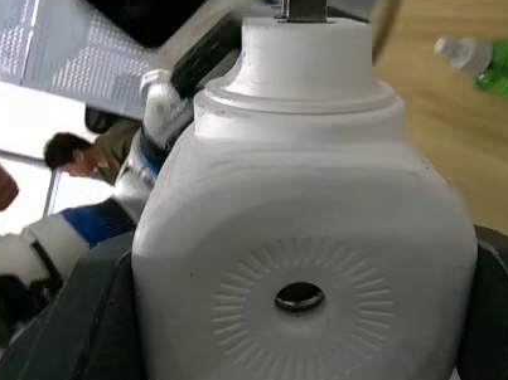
Want the white cap seen at (470, 55) farther from the image centre? Push it from which side, right or left?
Left.
After exchanging the two side halves of this picture, would the right half contain the white cap seen at (470, 55)?
No.
